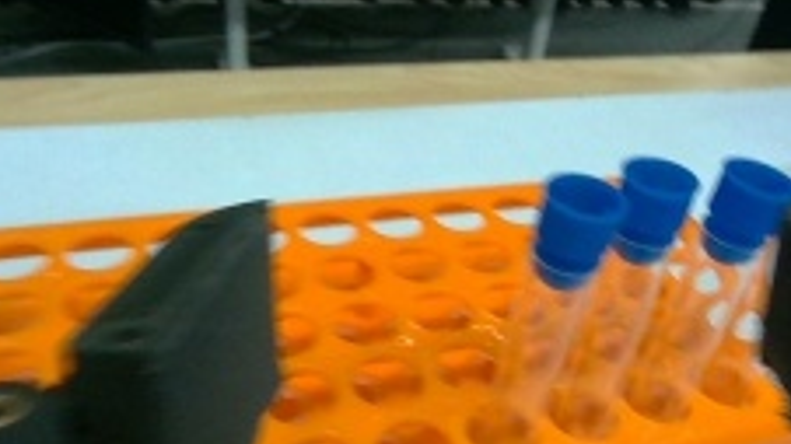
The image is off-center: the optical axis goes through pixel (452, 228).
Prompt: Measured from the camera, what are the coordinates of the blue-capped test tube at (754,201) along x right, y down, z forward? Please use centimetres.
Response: [6.3, -0.6, 15.7]

